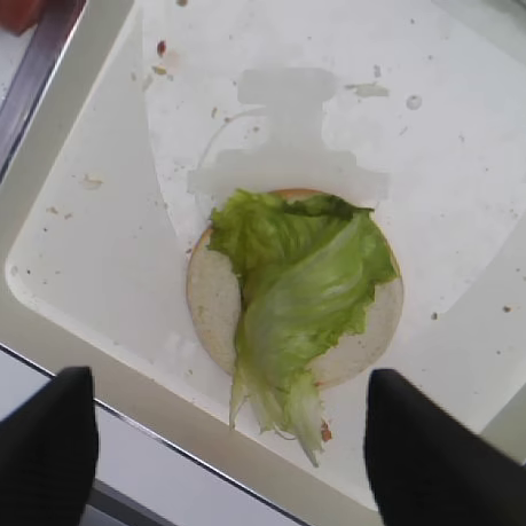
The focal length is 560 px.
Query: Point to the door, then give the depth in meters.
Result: I can't find the door in this picture.
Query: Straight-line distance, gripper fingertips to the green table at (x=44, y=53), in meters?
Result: I can't see the green table here.
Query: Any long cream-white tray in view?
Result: yep
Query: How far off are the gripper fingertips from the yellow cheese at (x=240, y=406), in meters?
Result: I can't tell, because I don't see any yellow cheese.
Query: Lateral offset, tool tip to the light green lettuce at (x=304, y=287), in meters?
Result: Estimate: 0.028 m right.
